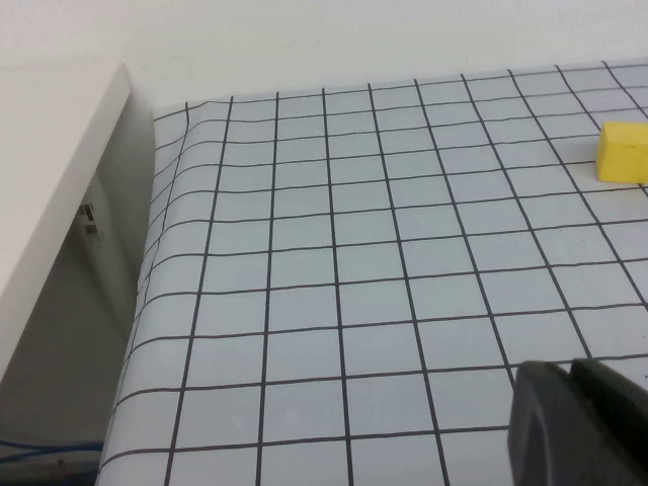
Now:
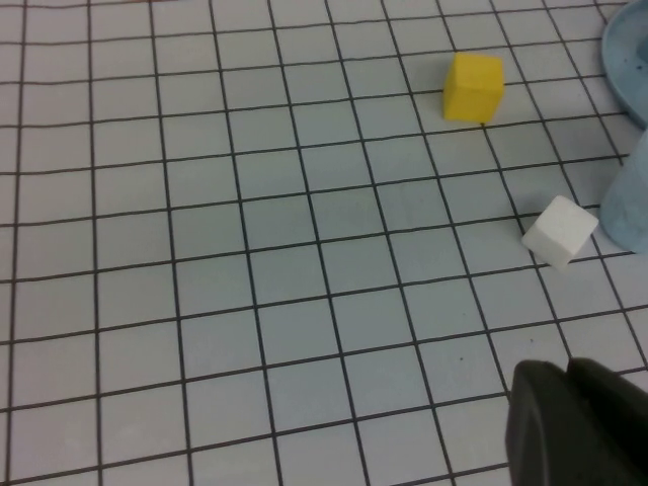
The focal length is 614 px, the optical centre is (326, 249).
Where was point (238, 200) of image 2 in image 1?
[397, 241]
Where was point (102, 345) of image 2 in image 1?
[270, 344]
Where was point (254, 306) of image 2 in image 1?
[413, 320]
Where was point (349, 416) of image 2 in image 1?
hidden
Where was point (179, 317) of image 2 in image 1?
[341, 326]
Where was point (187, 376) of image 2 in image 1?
[348, 373]
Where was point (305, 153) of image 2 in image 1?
[460, 207]
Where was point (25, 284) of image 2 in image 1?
[209, 296]
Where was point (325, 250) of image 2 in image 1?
[484, 278]
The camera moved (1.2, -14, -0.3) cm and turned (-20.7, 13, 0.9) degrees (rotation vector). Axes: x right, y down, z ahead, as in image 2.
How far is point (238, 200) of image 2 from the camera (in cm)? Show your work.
Match in image 1: (397, 241)
Lens distortion: small
Corrected for the turn = (397, 241) rotated by (20.7, -13, -0.9) degrees = (254, 7)
Shift in y = 7 - 200 = -193 px
Pixels from centre = 7 - 249 = -242 px
Depth = (focal length × move down - pixels from centre × move ahead) / shift = (614 × (-14) - (-242) × (-0.3)) / (-193) = (-8596 - 72.6) / (-193) = -8668.6 / (-193) = 44.9 cm
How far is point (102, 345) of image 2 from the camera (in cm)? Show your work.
Match in image 1: (270, 344)
Lens distortion: small
Corrected for the turn = (270, 344) rotated by (20.7, -13, -0.9) degrees = (121, 120)
Shift in y = 120 - 345 = -225 px
Pixels from centre = 120 - 249 = -129 px
Depth = (focal length × move down - pixels from centre × move ahead) / shift = (614 × (-14) - (-129) × (-0.3)) / (-225) = (-8596 - 38.7) / (-225) = -8634.7 / (-225) = 38.4 cm
